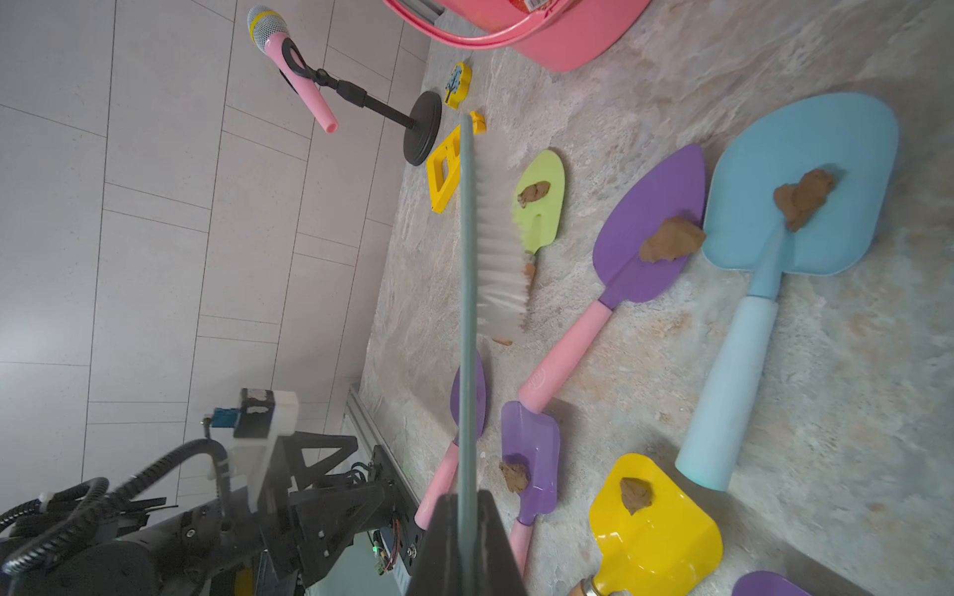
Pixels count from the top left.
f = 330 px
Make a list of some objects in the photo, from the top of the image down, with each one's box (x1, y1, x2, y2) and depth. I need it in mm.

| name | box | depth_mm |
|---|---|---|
| pink bucket | [384, 0, 649, 72] | 287 |
| pink microphone | [247, 5, 338, 133] | 467 |
| microphone stand | [282, 38, 442, 166] | 594 |
| small yellow toy | [444, 62, 472, 110] | 501 |
| light blue shovel | [676, 93, 898, 491] | 168 |
| small yellow toy | [426, 111, 486, 214] | 535 |
| purple shovel | [518, 145, 706, 413] | 232 |
| brown clay lump | [774, 169, 835, 232] | 181 |
| brown clay lump | [518, 181, 551, 208] | 350 |
| brown clay lump | [639, 216, 707, 263] | 221 |
| purple shovel | [414, 356, 486, 529] | 416 |
| purple shovel | [501, 401, 560, 575] | 311 |
| small yellow toy | [589, 454, 723, 596] | 211 |
| brown clay lump | [499, 462, 529, 493] | 317 |
| brown clay lump | [620, 478, 653, 516] | 221 |

